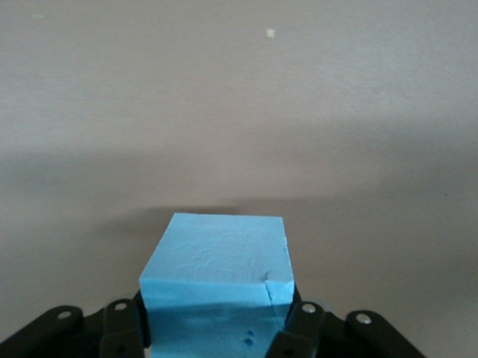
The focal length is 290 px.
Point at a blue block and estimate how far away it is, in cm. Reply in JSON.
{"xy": [216, 280], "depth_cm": 11.3}
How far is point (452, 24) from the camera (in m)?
0.196
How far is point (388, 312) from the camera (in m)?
0.238
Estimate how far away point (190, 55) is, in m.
0.184
